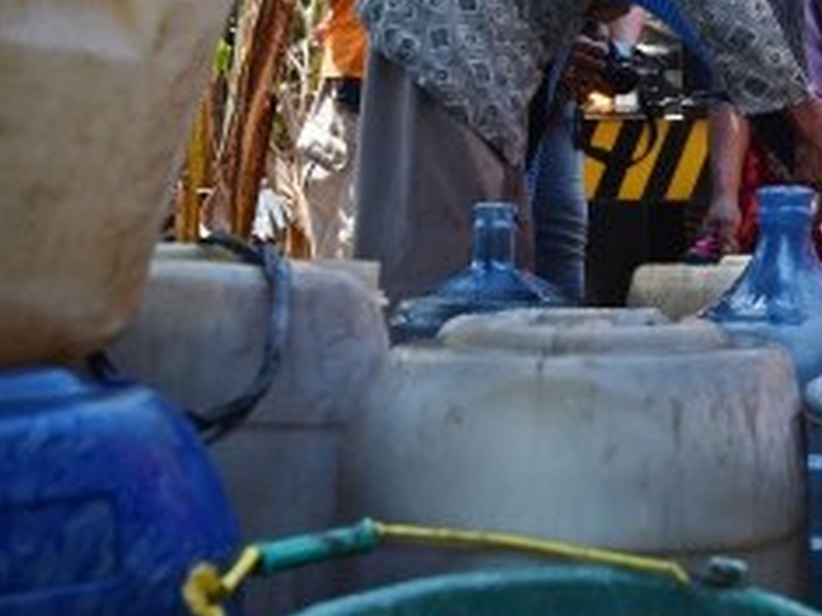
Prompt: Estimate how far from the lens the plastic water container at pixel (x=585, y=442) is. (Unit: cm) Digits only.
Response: 195

